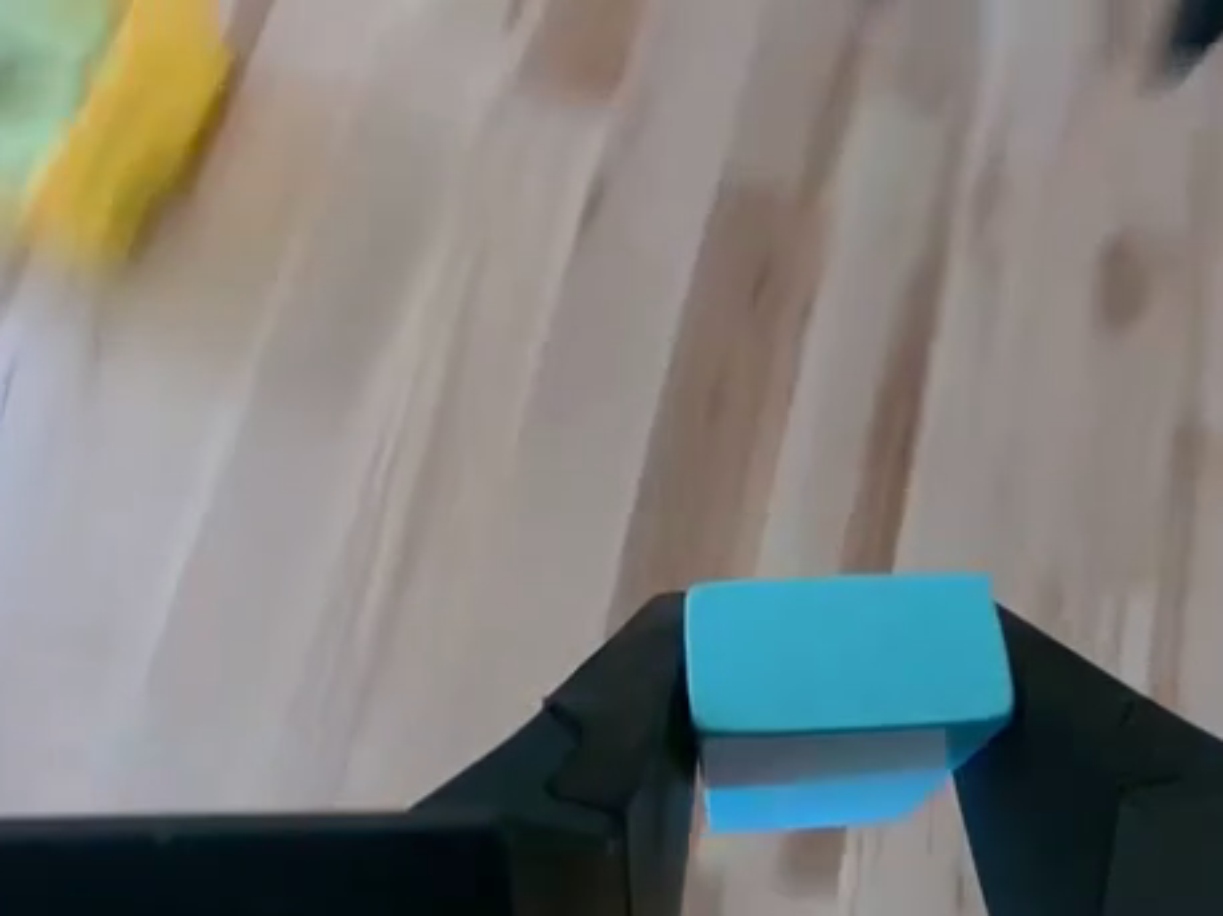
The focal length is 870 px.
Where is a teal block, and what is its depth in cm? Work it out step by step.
Pixel: (842, 663)
Endpoints: (691, 710), (1013, 689)
Apparent size = sqrt((1013 - 691)**2 + (710 - 689)**2) = 323 px
Real size ~ 3.0 cm
Distance = focal length * real size / apparent size = 870 * 3.0 / 323 = 8.1 cm
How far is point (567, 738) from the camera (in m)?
0.07
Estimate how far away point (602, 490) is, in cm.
29.0
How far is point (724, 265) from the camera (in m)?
0.31
